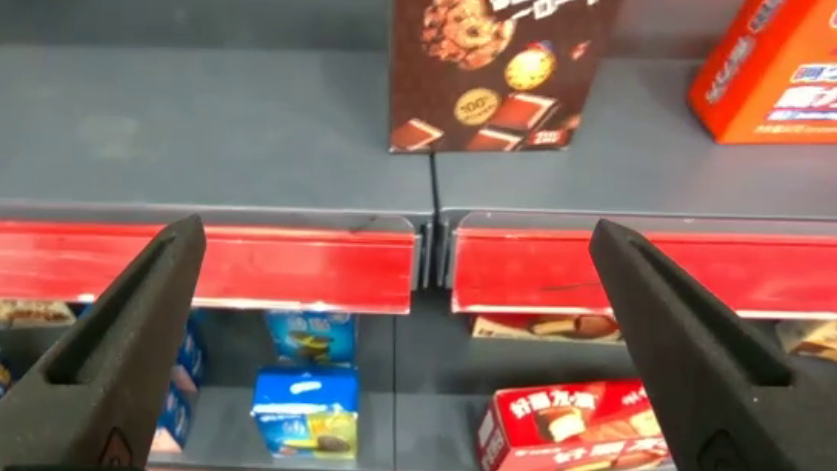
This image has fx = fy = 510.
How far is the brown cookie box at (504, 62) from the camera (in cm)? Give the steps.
Actual size ~ 8.8 cm
Edges: (391, 62), (599, 62)
Size in the image = 599 - 391 = 208 px
Distance from the camera = focal length * actual size / size in the image = 510 * 8.8 / 208 = 21.6 cm
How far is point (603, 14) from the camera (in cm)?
19.6
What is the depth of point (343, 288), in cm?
23.7
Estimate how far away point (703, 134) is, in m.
0.26
